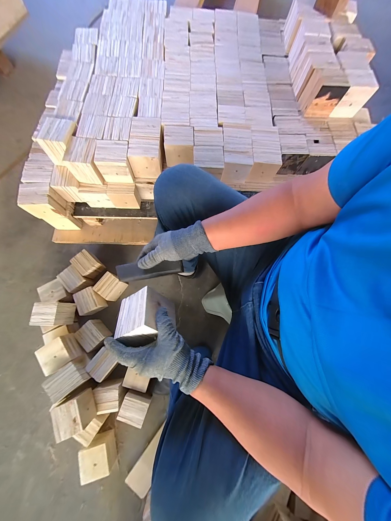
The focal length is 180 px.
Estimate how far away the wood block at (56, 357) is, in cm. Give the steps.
Endpoints: (39, 365), (77, 342)
Actual size ≈ 15.7 cm
Size in pixels = √((77 − 39)² + (365 − 342)²) = 44 px
Distance from the camera = focal length × actual size ÷ size in pixels = 180 × 15.7 ÷ 44 = 64.2 cm
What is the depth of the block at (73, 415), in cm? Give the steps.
Endpoints: (52, 428), (95, 404)
Actual size ≈ 16.0 cm
Size in pixels = √((95 − 52)² + (428 − 404)²) = 49 px
Distance from the camera = focal length × actual size ÷ size in pixels = 180 × 16.0 ÷ 49 = 58.8 cm
